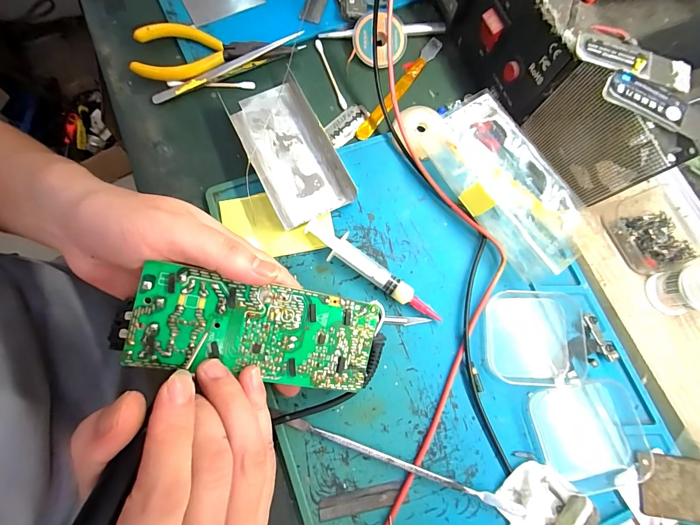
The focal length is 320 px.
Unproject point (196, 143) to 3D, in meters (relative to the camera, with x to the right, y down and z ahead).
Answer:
(-0.125, -0.097, 0.261)

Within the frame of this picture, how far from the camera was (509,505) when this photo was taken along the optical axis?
0.662 feet

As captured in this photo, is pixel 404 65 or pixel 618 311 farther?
pixel 404 65

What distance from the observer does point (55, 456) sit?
234 mm

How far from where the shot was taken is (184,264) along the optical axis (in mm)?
171

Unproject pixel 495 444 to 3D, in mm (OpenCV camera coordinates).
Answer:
(98, 122, 215)

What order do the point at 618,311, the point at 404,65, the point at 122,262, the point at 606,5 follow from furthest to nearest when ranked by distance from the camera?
1. the point at 404,65
2. the point at 618,311
3. the point at 606,5
4. the point at 122,262

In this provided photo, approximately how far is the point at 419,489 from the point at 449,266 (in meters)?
0.153

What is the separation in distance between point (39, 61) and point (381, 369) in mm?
1592

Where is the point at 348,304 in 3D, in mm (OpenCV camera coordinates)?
(-1, 26, 197)

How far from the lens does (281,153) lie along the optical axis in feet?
0.846

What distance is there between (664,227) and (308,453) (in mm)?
303

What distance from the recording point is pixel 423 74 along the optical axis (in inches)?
11.11

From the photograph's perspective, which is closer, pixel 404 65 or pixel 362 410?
pixel 362 410

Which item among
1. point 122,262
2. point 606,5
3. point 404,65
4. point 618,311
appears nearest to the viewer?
point 122,262

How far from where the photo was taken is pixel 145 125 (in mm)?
261

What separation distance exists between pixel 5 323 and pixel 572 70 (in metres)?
0.418

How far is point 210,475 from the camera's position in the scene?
0.441ft

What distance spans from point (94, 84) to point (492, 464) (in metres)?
1.392

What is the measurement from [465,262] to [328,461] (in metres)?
0.169

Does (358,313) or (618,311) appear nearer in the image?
(358,313)

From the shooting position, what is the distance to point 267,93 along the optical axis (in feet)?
0.892

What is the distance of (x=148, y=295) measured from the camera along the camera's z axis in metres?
0.167
